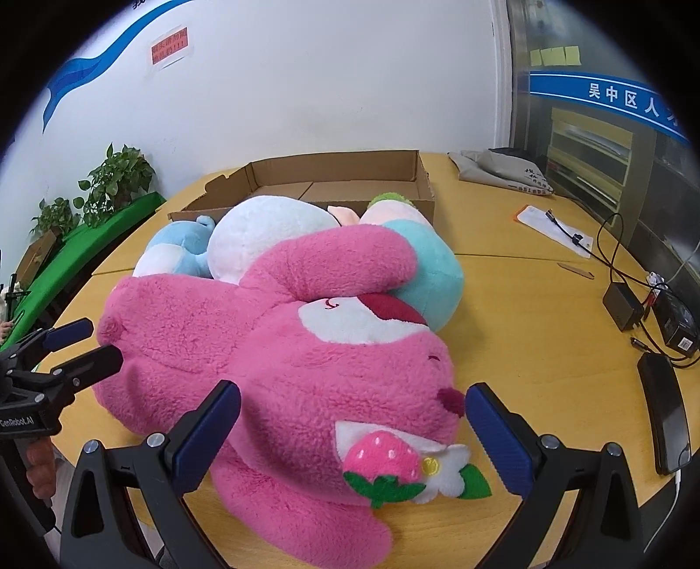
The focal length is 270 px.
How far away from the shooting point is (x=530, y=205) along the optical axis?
0.50 m

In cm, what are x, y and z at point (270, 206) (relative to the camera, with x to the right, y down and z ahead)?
(-8.1, -9.6, 24.8)

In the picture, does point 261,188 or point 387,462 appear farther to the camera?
point 261,188

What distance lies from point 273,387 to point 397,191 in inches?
21.69

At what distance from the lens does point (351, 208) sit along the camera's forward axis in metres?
0.34

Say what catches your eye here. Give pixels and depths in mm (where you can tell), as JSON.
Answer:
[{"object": "open cardboard box", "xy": [332, 174], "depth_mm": 630}, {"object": "black phone", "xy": [665, 415]}, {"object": "grey bag", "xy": [502, 171], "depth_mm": 624}, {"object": "white plush", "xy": [262, 228], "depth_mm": 238}, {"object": "teal-and-peach plush", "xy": [424, 262], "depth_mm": 192}, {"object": "blue plush", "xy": [174, 254], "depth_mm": 287}]

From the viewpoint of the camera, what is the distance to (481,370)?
0.23 meters

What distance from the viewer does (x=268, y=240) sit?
9.30 inches

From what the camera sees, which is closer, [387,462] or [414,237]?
[387,462]

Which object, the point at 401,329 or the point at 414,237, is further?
the point at 414,237

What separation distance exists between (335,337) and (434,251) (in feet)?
0.36

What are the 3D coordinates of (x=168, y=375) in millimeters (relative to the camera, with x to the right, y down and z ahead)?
(-109, 43, 129)

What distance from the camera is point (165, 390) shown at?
125mm

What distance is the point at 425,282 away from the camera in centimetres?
19.3

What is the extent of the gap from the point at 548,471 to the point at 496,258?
1.236ft

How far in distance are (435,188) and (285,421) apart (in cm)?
63.9

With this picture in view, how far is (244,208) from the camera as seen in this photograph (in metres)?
0.25

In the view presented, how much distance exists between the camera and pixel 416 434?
0.340ft
